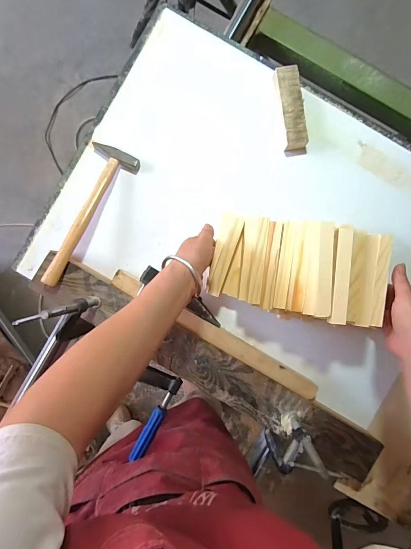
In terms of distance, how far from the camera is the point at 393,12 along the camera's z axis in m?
1.287

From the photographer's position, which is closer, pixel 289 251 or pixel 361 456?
pixel 289 251

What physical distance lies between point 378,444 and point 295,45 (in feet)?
2.689

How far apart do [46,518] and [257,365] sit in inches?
15.63

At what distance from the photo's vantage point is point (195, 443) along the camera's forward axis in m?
0.610

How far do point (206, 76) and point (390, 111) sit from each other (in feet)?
1.386

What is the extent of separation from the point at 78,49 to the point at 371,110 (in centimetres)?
127.1

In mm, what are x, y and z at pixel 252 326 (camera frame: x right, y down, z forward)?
(92, 101, 596)

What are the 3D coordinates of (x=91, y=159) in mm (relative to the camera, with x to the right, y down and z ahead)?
(-220, -221, 591)

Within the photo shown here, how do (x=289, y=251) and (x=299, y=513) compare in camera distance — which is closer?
(x=289, y=251)

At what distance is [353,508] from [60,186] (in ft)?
3.170

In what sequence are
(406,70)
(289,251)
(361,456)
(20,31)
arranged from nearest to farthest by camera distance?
(289,251) < (361,456) < (20,31) < (406,70)

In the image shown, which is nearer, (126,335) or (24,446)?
(24,446)

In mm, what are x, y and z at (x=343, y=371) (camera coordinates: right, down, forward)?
(272, 192, 604)

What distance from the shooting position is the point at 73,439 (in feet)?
0.879

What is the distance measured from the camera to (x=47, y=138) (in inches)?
50.53

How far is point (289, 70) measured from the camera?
1.815 feet

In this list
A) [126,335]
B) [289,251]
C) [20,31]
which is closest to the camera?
[126,335]

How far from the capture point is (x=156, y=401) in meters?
1.336

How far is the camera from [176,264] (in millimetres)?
405

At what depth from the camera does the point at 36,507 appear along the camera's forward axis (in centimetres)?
21.2

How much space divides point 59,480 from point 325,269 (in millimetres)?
397

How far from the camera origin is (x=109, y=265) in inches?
23.09
